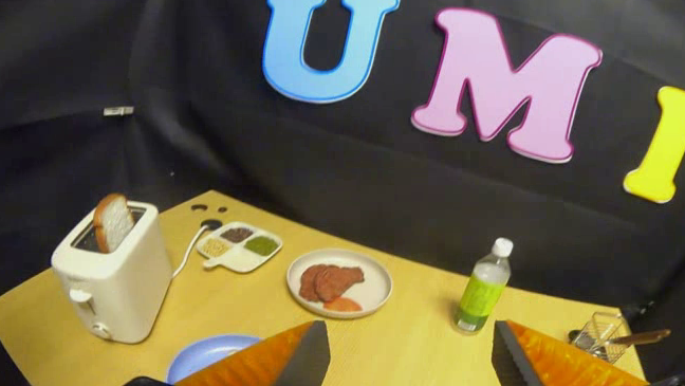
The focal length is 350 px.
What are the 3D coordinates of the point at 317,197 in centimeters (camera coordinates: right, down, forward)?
(-6.4, 1.2, 87.8)

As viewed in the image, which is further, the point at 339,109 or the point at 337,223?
the point at 337,223

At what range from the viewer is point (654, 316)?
0.602 meters

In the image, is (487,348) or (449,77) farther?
(449,77)

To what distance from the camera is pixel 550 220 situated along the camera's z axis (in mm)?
657

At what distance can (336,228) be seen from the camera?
0.888 meters

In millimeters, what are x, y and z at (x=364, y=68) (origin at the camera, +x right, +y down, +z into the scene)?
(37, -308, 706)

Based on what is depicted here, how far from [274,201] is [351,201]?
0.241 m

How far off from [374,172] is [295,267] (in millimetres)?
299

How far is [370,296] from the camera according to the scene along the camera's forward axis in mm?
626

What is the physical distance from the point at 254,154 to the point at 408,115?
441 mm

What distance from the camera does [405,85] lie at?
68.4 cm

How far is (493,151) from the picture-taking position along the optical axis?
25.91 inches

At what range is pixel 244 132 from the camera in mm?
908

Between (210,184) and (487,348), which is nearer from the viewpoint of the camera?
(487,348)

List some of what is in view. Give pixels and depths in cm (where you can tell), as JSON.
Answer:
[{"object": "green bottle", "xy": [483, 287], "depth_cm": 49.3}, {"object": "wire basket", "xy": [605, 335]}, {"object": "blue plate", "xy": [206, 353], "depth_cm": 43.5}, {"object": "white toaster", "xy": [113, 283]}, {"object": "small divided condiment dish", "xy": [240, 247], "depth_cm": 72.5}, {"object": "wooden table", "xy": [390, 356], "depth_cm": 48.8}]

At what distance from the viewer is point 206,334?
494 mm

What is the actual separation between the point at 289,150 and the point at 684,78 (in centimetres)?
96.1
